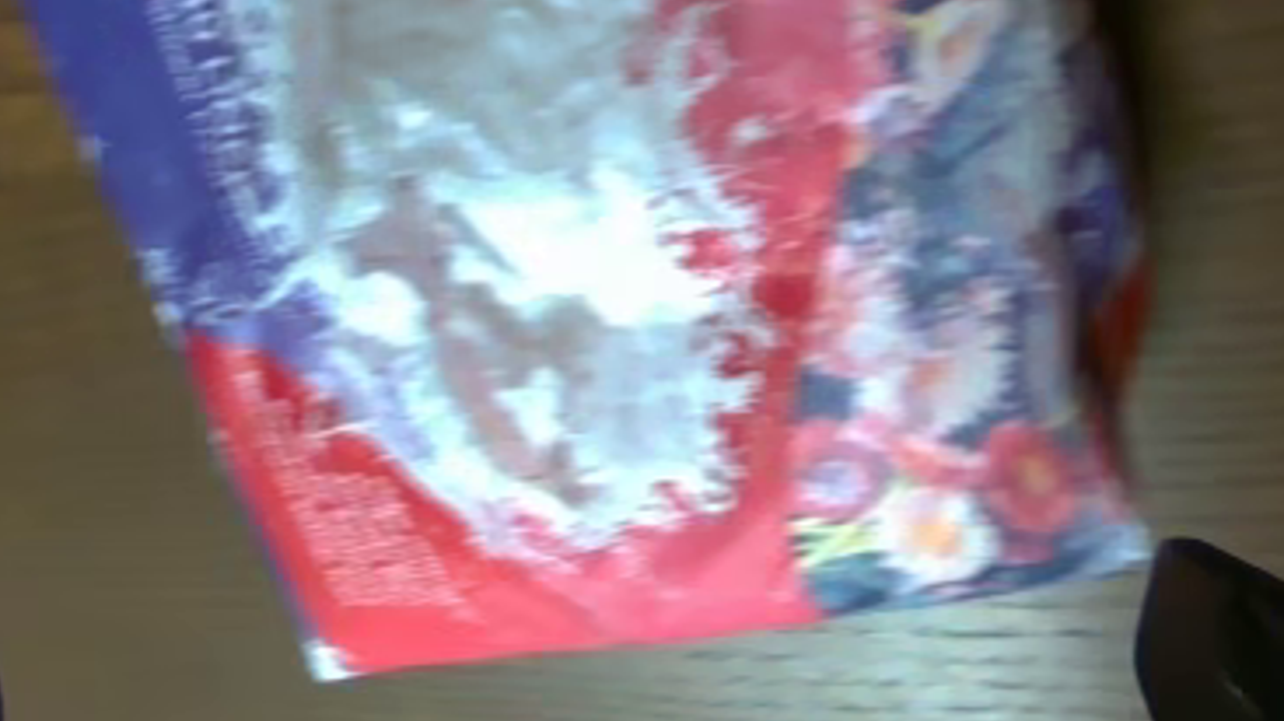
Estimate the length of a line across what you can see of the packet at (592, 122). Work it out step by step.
True span ~ 12.1 cm
Endpoints: (116, 208), (1090, 34)
Span in pixels = sqrt((1090 - 116)**2 + (208 - 34)**2) = 989 px
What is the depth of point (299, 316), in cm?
14.5
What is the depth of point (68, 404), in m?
0.248
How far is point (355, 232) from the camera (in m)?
0.136
